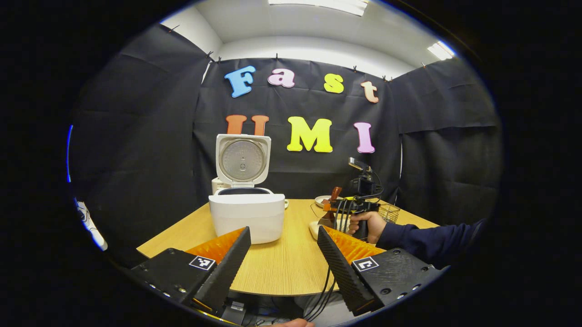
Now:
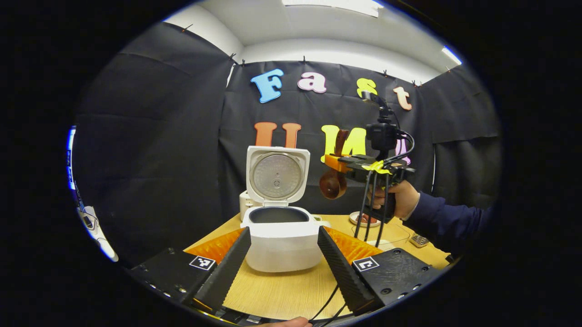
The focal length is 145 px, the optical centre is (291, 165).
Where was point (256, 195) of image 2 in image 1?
[225, 177]
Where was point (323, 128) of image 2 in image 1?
[290, 119]
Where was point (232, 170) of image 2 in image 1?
[205, 161]
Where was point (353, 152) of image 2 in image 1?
[317, 141]
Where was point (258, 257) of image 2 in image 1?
[226, 225]
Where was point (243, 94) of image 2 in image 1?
[216, 90]
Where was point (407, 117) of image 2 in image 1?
[372, 109]
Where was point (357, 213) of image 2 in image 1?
[322, 197]
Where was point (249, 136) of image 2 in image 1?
[220, 128]
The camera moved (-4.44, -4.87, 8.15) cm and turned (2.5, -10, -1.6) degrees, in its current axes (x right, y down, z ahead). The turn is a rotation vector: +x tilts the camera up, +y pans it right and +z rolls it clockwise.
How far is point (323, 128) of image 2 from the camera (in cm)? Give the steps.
In image 1: (290, 119)
Lens distortion: too large to triangulate
Depth by eye ≈ 94.2 cm
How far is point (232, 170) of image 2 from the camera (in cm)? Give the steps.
In image 1: (205, 161)
Lens distortion: too large to triangulate
Depth by eye ≈ 92.9 cm
